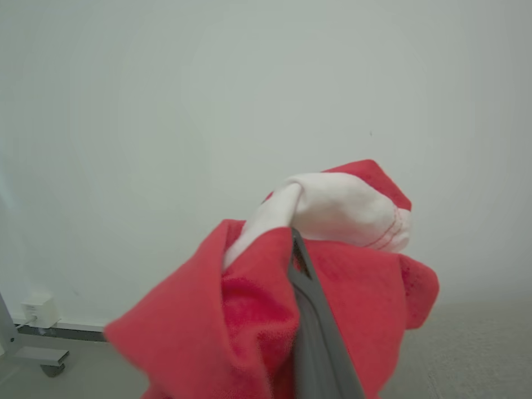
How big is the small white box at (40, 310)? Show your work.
True span ≈ 11.1 cm
Endpoints: (35, 295), (46, 328)
Span in pixels = sqrt((46 - 35)^2 + (328 - 295)^2) = 35 px
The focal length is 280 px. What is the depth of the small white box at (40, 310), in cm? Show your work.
Distance = focal length * true span / span in pixels = 280 * 11.1 / 35 = 88.8 cm
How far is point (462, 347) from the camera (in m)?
0.34
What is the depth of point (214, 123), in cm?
62.0
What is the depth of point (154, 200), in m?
0.70
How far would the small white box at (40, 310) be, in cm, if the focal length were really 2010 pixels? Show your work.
Distance = focal length * true span / span in pixels = 2010 * 11.1 / 35 = 637.5 cm
